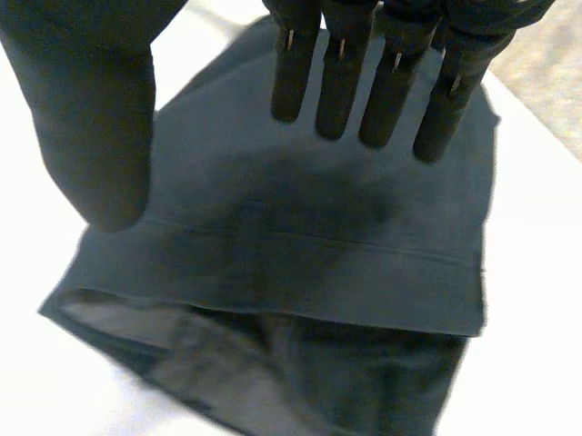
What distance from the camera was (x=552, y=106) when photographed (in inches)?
24.21

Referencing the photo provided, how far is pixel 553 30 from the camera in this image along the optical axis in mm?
592

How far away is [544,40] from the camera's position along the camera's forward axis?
1.980 ft

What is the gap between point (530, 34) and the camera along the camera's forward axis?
0.616 metres

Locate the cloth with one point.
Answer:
[309,246]

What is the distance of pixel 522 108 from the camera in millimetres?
648

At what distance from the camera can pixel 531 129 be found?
0.545m
